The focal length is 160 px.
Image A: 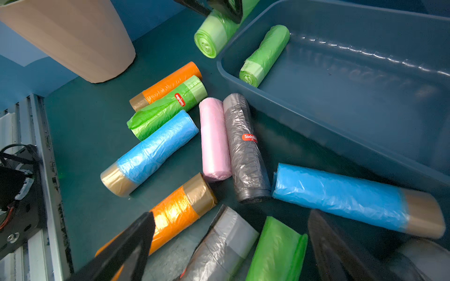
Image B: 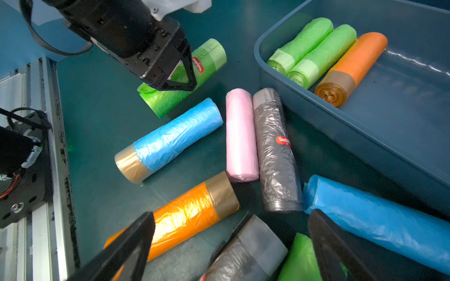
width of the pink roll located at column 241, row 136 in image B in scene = 1.6 inches.
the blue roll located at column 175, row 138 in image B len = 6.1 inches.
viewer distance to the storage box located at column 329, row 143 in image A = 8.3 inches.
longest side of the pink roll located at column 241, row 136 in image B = 5.3 inches.
